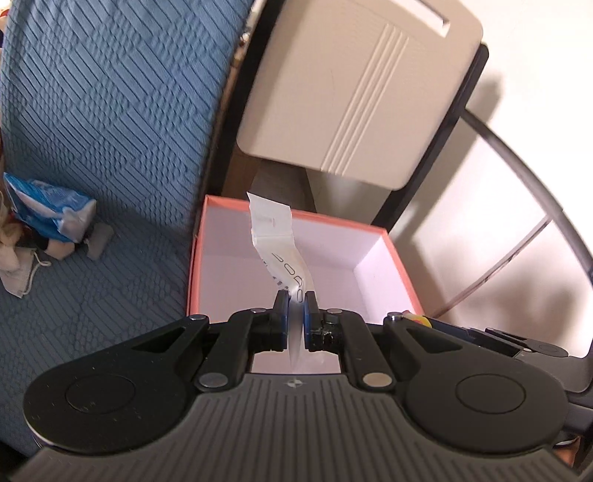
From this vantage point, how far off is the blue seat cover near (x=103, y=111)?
262 millimeters
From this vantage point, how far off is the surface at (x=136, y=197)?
358 millimeters
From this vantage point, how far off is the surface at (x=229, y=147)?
333 millimeters
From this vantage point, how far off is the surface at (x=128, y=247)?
378 millimeters
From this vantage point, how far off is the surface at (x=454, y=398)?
47 millimeters
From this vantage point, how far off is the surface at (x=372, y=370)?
62 millimeters
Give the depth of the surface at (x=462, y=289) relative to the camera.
438 millimeters
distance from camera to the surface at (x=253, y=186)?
1142 millimeters
